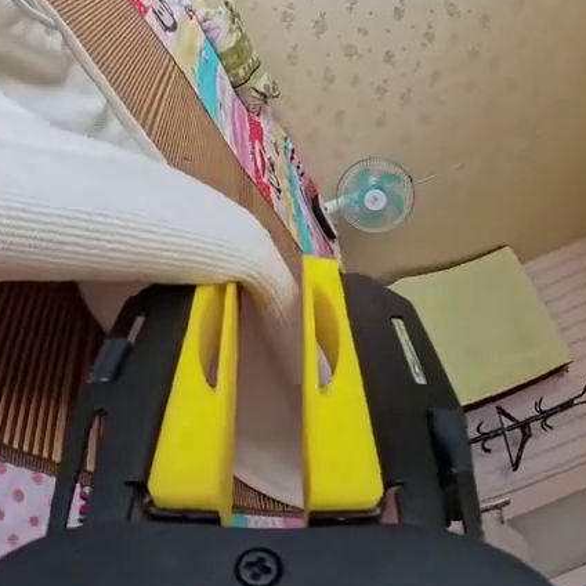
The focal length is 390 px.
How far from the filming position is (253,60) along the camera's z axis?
1.506 meters

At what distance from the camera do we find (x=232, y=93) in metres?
1.446

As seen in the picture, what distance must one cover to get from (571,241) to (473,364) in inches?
62.81

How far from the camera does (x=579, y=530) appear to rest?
6.302 feet

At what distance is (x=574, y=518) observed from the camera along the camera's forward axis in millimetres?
1969

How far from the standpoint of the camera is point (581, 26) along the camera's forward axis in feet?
5.025

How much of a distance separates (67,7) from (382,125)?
1.833 metres

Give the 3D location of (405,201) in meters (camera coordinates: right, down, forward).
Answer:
(0.608, -0.485, 2.004)

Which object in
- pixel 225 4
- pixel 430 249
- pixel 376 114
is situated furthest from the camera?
pixel 430 249

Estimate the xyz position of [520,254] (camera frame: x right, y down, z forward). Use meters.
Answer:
(1.976, -0.300, 3.050)

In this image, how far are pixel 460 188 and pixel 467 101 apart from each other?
646mm

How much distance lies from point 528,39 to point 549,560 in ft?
10.512

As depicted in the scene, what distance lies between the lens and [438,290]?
9.601ft

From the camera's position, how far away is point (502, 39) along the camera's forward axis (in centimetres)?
163.4

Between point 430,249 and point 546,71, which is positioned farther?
point 430,249

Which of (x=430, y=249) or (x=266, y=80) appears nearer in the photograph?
(x=266, y=80)

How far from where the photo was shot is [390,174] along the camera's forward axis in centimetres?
194.7

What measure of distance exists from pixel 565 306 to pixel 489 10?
2.386 m

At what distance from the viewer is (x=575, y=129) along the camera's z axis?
208.5cm

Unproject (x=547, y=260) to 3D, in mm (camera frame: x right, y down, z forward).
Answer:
(2274, -253, 3046)

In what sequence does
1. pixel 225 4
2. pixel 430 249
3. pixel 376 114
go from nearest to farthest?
pixel 225 4 < pixel 376 114 < pixel 430 249

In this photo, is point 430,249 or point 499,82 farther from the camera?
point 430,249

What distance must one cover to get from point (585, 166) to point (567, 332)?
1.303 m
